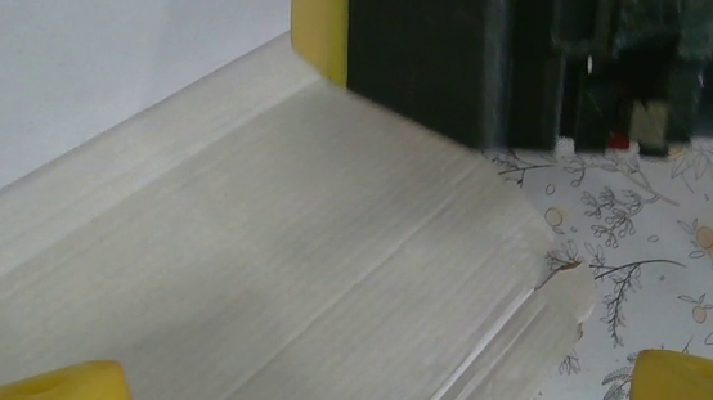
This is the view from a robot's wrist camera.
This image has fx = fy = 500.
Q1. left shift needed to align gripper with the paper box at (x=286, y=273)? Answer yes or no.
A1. yes

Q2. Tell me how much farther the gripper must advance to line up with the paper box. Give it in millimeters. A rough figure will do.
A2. 89 mm

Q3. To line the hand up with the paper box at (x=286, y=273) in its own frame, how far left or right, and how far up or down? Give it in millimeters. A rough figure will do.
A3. 33 mm to the left / 37 mm down

